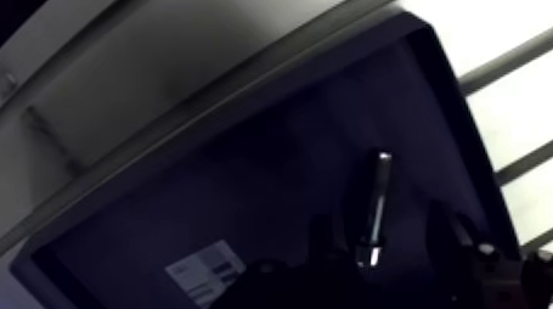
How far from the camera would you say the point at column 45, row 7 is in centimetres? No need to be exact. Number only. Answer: 17
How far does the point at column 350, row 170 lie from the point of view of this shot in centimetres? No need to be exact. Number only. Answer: 19
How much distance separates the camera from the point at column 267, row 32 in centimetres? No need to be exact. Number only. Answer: 17
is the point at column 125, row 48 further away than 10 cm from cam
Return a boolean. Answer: true
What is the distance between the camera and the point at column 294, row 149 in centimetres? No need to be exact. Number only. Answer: 19
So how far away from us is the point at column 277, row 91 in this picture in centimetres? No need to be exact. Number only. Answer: 16
